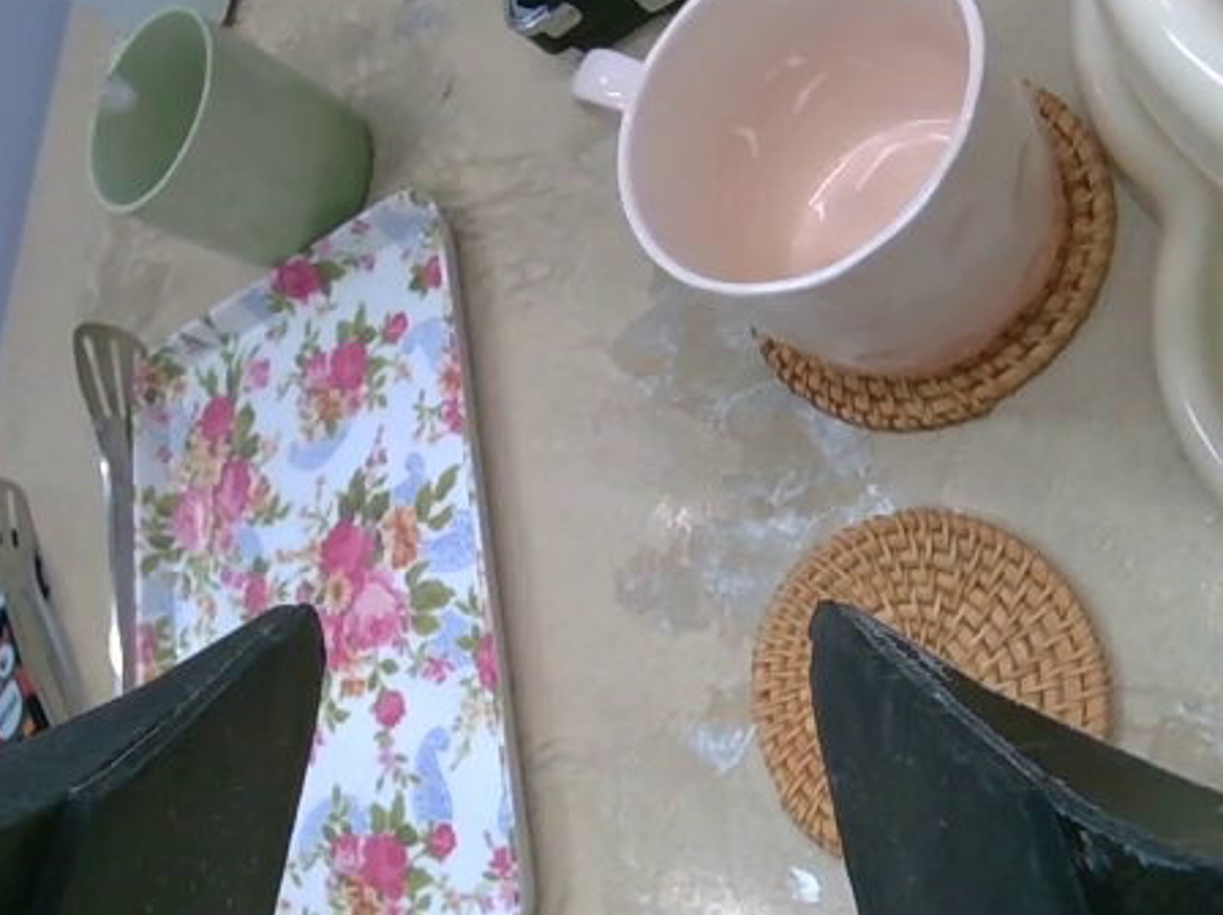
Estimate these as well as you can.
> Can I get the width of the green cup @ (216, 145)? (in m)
0.079 m
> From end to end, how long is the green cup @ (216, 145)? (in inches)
4.6 in
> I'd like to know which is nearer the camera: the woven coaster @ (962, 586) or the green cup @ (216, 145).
the woven coaster
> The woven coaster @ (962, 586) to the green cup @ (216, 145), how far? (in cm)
31.5 cm
